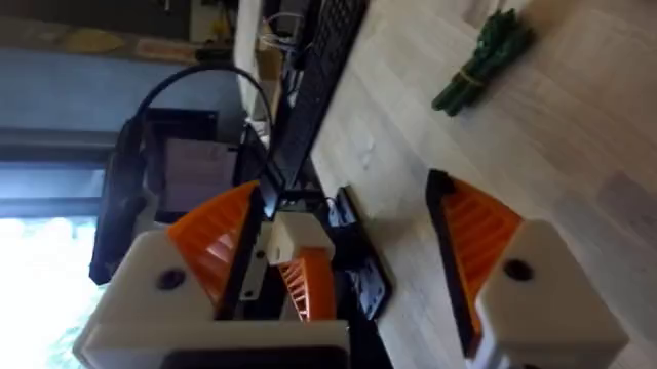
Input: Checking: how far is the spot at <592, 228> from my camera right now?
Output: 25.2 cm
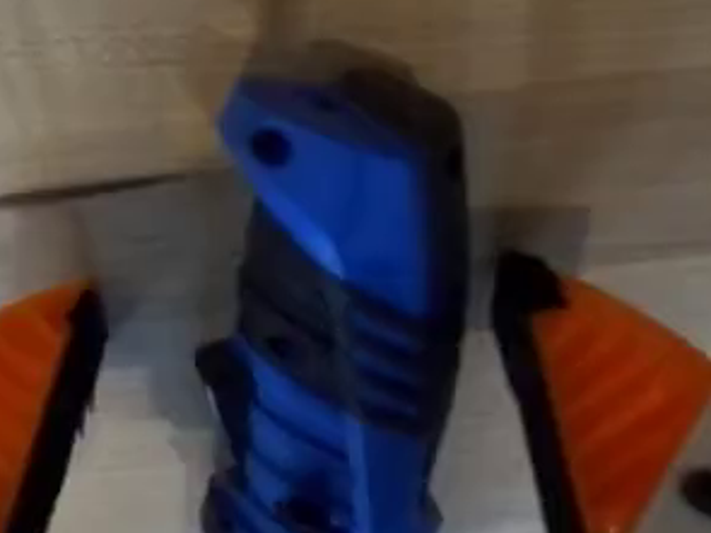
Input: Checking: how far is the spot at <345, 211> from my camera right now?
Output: 17.9 cm
